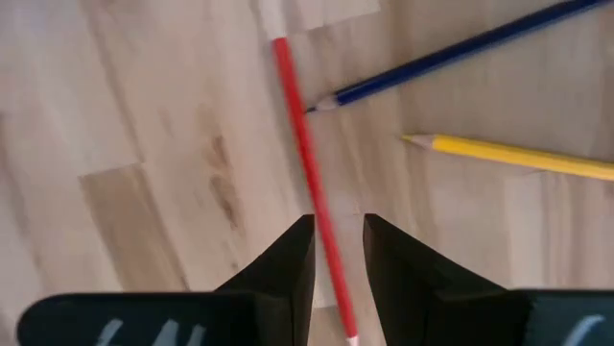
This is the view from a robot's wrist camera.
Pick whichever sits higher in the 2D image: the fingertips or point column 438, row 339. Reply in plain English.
In the 2D image, the fingertips appear higher than point column 438, row 339.
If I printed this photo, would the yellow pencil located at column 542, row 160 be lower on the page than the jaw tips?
No.
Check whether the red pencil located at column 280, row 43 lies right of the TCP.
No
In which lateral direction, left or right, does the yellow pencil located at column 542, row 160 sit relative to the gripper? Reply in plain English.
Relative to my fingers, the yellow pencil located at column 542, row 160 is on my right.
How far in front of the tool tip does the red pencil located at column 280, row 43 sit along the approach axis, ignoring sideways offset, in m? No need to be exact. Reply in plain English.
The red pencil located at column 280, row 43 lies ahead of the gripper tips, along the gripper axis, by 0.06 m.
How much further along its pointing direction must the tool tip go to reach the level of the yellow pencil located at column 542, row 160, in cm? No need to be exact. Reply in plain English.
Along where the gripper points, the separation between its tips and the yellow pencil located at column 542, row 160 is 4 cm.
